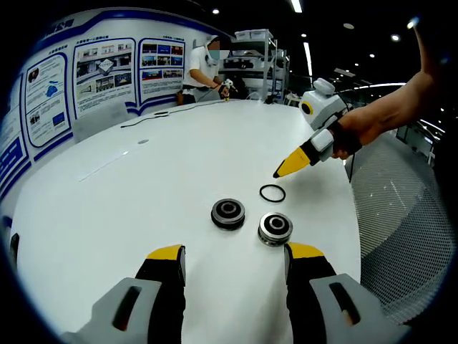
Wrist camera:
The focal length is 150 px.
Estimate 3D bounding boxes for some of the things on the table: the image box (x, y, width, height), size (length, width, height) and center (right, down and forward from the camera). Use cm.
- round metal bearing: [258, 212, 35, 35], [3.9, 3.9, 2.1], [5.5, 7.0, 16.9] cm
- round metal bearing: [211, 199, 34, 31], [4.0, 3.8, 2.1], [-0.1, 5.5, 19.1] cm

